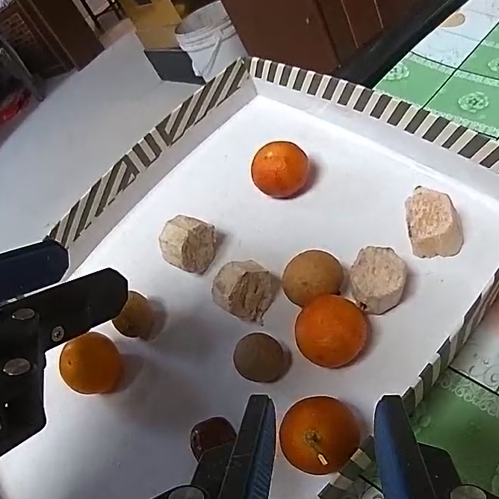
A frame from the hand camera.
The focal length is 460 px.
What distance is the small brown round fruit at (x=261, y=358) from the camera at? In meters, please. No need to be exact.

~0.20 meters.

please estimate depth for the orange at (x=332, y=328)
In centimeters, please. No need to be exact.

~19 centimeters.

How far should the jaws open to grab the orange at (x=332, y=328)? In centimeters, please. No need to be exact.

~3 centimeters.

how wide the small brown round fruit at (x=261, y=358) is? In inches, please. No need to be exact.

~1 inch.

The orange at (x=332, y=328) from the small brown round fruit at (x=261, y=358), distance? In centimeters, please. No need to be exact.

~4 centimeters.

